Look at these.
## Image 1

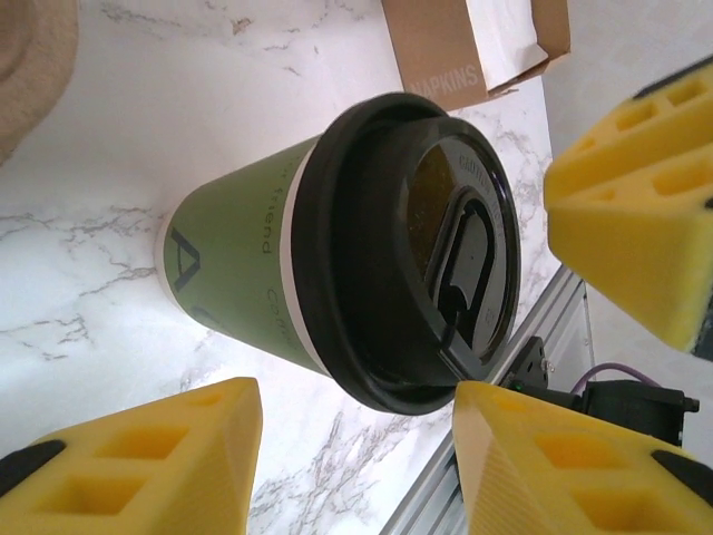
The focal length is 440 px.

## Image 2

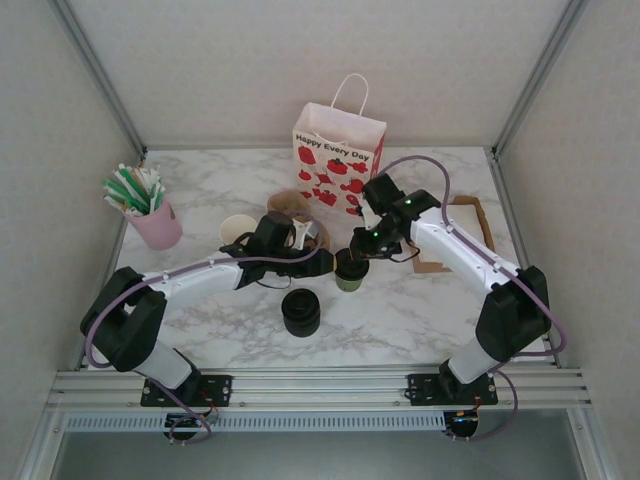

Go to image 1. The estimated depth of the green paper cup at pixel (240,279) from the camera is 0.12 m.
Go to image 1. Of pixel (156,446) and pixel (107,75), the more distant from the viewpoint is pixel (107,75).
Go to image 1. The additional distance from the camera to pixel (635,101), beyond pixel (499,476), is 0.05 m.
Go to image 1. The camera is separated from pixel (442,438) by 0.35 m.
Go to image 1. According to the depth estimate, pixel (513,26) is 0.38 m from the camera.
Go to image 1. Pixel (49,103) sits 0.08 m from the camera.
